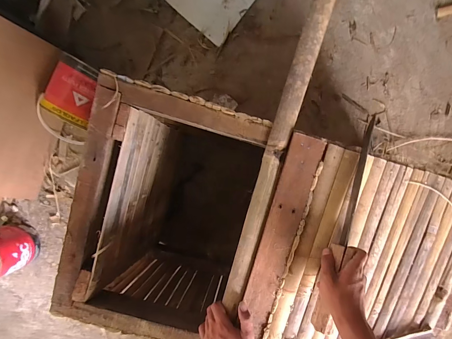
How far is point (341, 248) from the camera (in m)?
0.438
